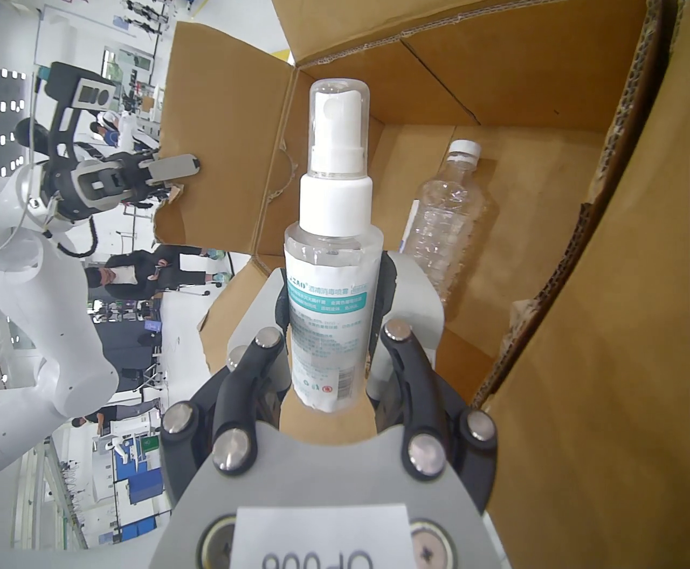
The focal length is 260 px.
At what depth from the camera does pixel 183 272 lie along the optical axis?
90.48 inches

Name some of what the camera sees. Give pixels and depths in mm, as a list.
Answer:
- spray bottle [329,254]: 93 mm

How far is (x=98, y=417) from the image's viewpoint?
161.05 inches

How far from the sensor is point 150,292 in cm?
226.0

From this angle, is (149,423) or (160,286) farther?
(149,423)

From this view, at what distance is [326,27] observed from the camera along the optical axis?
0.703 ft

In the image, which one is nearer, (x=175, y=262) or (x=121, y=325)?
(x=175, y=262)

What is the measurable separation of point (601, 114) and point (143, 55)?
7.24m

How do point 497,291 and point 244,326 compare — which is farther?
point 497,291

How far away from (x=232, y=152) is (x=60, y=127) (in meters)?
0.18

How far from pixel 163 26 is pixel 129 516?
907.0cm

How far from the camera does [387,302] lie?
101 millimetres

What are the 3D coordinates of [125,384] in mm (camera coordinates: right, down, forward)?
(-3845, 2042, 4520)

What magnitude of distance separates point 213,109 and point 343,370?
0.866 ft

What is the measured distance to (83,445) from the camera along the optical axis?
4208 millimetres

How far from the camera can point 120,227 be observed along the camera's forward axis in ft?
15.21

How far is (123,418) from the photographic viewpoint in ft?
14.06

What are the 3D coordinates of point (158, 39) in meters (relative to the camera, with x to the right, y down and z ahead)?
(-3.407, -4.512, 4.575)
